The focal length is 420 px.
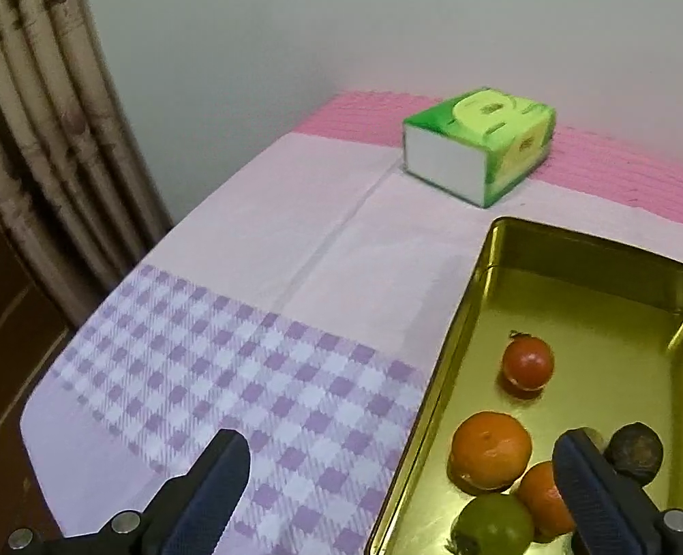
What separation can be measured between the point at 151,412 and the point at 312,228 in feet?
0.65

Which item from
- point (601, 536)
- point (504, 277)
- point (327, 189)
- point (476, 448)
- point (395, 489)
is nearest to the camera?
point (601, 536)

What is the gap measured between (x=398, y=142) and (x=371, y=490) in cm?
36.7

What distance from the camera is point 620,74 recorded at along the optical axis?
366mm

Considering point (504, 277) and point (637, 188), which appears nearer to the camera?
point (504, 277)

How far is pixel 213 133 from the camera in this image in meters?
0.81

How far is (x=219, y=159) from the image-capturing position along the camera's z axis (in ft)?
2.83

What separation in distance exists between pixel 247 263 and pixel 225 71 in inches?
20.29

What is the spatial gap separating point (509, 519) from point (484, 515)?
0.01 m

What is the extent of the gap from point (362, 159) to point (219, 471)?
1.269 feet

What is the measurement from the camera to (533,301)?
269 mm

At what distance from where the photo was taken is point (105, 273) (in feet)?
3.26

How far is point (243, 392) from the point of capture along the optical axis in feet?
0.84

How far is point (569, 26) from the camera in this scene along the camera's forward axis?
1.198ft

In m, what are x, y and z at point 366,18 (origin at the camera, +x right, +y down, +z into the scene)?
(0.021, -0.353, 0.494)

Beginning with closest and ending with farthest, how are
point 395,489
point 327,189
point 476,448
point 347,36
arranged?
1. point 395,489
2. point 476,448
3. point 327,189
4. point 347,36

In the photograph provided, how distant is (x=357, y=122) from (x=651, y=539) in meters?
0.52

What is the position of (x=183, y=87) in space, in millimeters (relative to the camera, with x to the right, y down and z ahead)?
(-334, -391, 761)

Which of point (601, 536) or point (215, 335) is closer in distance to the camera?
point (601, 536)

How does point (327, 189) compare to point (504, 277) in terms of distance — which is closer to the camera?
point (504, 277)

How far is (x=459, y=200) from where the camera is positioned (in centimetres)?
36.3

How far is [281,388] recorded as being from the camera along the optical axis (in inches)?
9.94

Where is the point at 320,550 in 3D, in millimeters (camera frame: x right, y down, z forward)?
(-15, 137, 181)
